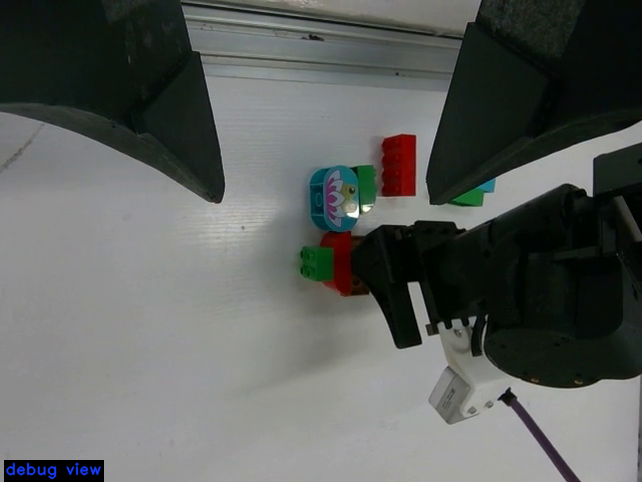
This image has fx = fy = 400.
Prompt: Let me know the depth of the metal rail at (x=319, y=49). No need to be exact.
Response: 397 mm.

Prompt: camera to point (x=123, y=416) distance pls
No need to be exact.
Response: 337 mm.

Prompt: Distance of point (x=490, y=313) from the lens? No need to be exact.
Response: 220 mm.

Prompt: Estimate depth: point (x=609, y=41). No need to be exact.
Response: 62 mm.

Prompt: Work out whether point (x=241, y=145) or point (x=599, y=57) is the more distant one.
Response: Point (x=241, y=145).

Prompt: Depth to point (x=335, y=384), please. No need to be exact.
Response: 425 mm.

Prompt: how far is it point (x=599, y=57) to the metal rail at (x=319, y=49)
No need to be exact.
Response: 376 mm.

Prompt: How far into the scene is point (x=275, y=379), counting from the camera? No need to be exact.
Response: 395 mm.

